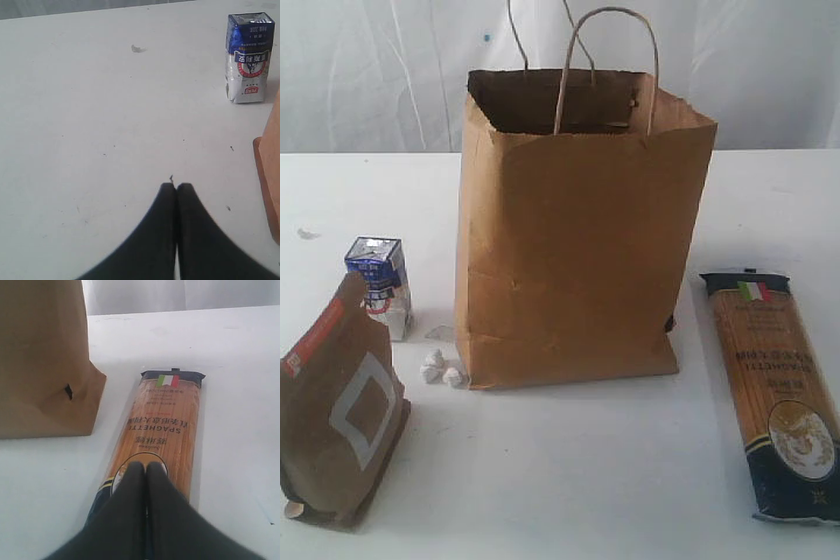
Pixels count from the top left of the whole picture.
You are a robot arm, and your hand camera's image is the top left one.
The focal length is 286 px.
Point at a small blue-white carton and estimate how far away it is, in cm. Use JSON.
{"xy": [249, 58], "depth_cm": 33.1}
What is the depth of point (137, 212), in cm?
25.9
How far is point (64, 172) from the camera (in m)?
0.298
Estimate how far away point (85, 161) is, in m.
0.308
